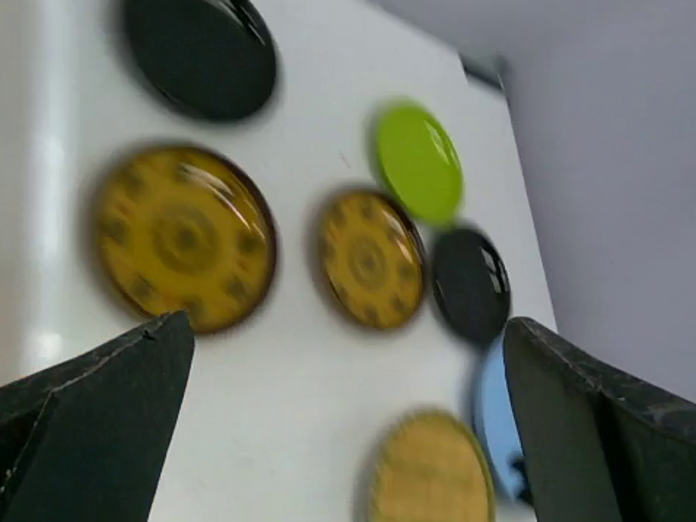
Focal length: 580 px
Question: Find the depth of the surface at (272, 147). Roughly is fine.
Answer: roughly 52 cm

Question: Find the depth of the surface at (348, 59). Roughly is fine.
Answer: roughly 64 cm

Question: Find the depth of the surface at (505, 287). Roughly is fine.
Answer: roughly 71 cm

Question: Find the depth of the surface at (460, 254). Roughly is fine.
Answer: roughly 68 cm

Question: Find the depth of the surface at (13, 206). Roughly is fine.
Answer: roughly 36 cm

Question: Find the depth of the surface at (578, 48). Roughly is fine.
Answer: roughly 88 cm

